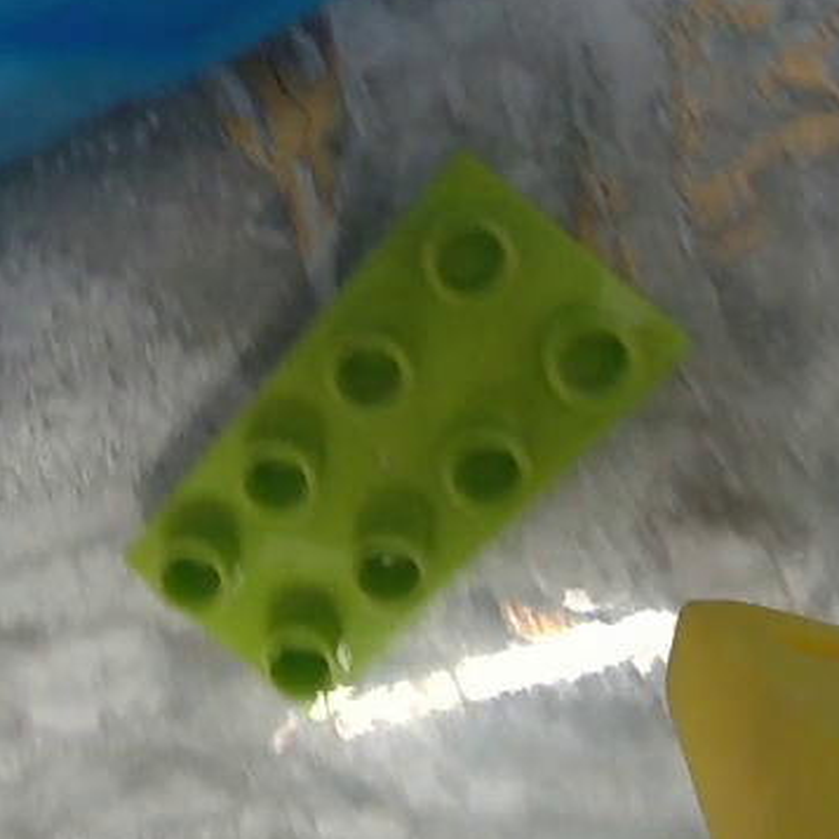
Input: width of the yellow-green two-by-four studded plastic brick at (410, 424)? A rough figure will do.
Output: 3 centimeters
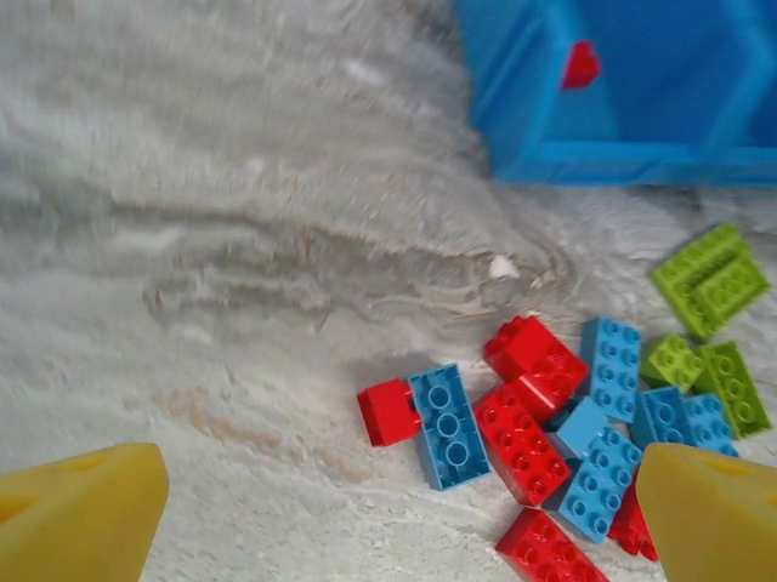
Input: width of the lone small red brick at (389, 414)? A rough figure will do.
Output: 3 centimeters
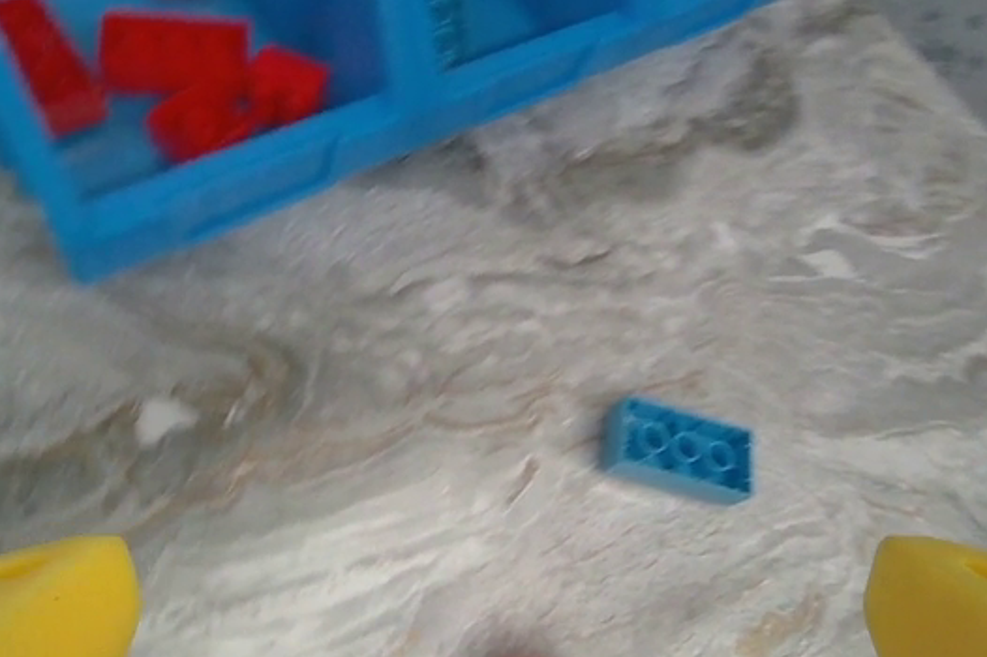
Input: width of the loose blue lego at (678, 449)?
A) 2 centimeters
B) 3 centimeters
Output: B
